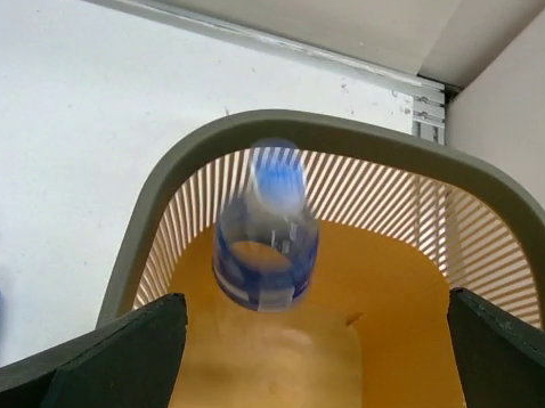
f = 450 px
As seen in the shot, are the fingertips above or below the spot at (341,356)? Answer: Above.
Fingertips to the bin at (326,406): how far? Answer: 37.1cm.
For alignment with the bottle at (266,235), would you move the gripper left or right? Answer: Left.
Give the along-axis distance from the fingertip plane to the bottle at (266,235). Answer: 9.1cm.
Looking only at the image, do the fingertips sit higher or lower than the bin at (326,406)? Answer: Higher.
